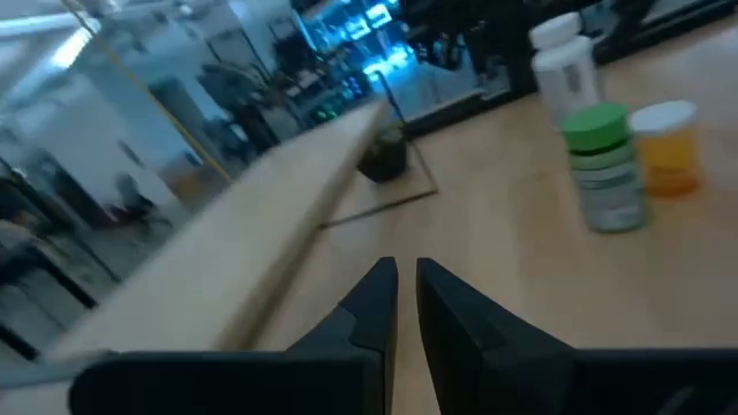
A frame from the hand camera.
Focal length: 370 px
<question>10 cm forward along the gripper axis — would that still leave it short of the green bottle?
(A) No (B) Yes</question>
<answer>B</answer>
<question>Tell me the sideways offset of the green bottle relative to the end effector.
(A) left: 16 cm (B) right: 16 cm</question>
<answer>B</answer>
